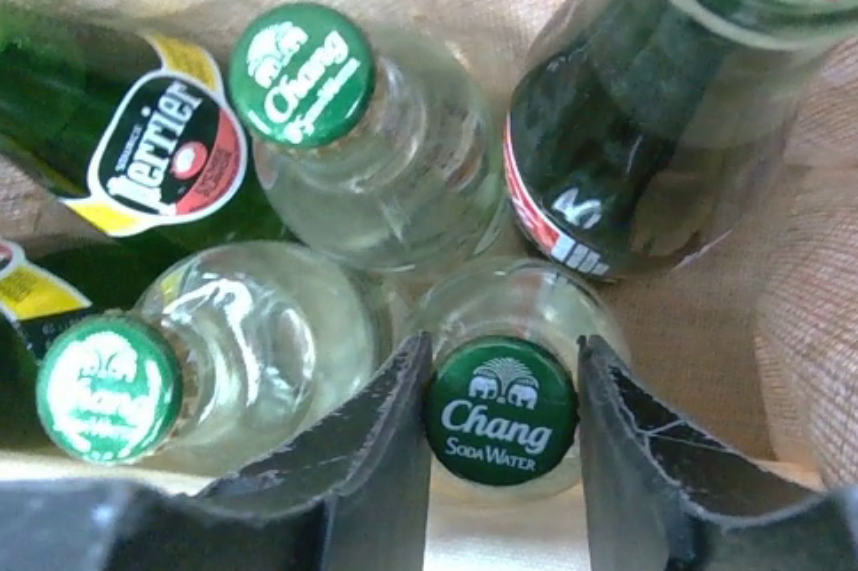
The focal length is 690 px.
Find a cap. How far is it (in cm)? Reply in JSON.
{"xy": [300, 70], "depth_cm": 12.1}
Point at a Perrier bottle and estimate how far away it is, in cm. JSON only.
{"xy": [116, 117], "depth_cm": 15.4}
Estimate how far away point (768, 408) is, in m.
0.27
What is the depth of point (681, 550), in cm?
5.9
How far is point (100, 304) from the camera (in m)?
0.19
